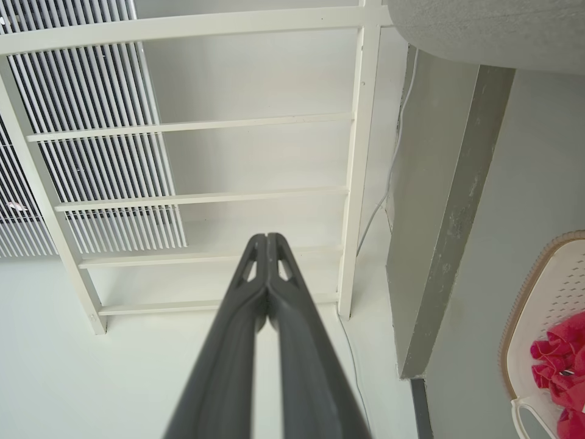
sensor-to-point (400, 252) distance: 997 mm
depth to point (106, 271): 1034 mm
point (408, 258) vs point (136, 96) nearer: point (136, 96)
